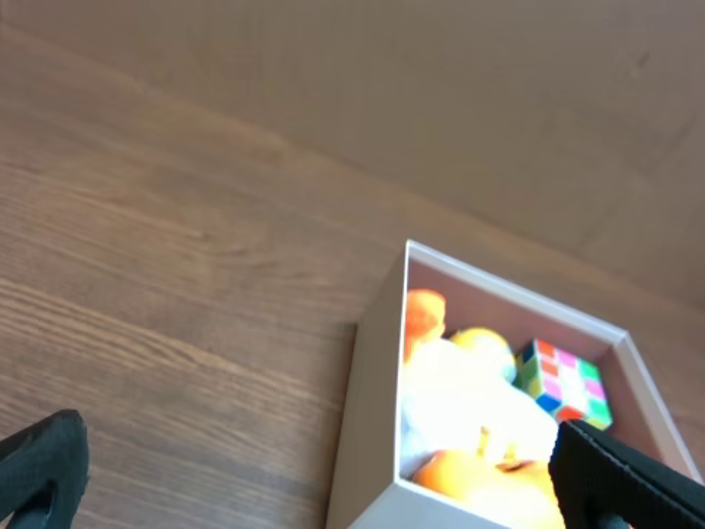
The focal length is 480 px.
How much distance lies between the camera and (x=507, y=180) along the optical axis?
2.105 feet

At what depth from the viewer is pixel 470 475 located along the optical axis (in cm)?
26.3

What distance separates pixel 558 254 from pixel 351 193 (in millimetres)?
314

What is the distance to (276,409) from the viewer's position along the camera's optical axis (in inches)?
12.33

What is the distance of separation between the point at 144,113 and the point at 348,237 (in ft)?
0.90

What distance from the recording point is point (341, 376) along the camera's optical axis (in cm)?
35.7

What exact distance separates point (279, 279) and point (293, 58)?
1.001ft

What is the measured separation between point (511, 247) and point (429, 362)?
373 mm

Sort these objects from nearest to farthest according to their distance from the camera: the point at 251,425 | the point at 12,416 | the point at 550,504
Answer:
the point at 12,416, the point at 550,504, the point at 251,425

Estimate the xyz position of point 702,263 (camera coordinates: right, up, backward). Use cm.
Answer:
(49.0, 0.1, -69.6)

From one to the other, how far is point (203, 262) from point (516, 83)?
16.55 inches

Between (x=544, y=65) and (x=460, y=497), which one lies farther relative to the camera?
(x=544, y=65)

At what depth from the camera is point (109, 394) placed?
0.894 ft

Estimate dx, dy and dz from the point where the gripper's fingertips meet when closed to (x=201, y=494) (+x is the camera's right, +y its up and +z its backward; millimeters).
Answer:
(-75, -91, -158)

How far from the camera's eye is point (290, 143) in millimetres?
619

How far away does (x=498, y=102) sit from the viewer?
585 millimetres

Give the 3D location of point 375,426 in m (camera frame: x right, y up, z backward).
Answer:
(0.012, -0.087, -0.256)

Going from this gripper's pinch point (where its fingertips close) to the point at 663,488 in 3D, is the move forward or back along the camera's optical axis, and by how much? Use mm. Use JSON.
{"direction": "back", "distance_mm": 26}

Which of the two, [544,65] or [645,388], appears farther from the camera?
[544,65]

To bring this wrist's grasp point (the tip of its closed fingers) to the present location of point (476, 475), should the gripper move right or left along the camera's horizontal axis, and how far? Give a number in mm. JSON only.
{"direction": "right", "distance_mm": 75}

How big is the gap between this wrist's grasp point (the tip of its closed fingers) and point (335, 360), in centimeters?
27.4

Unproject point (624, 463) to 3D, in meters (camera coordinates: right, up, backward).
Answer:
(0.042, -0.031, -0.076)

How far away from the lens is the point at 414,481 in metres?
0.28

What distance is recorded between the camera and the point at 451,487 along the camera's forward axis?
0.26 m

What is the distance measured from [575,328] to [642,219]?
371mm

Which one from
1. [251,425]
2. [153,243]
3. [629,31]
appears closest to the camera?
[251,425]

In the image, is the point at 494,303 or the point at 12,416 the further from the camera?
the point at 494,303
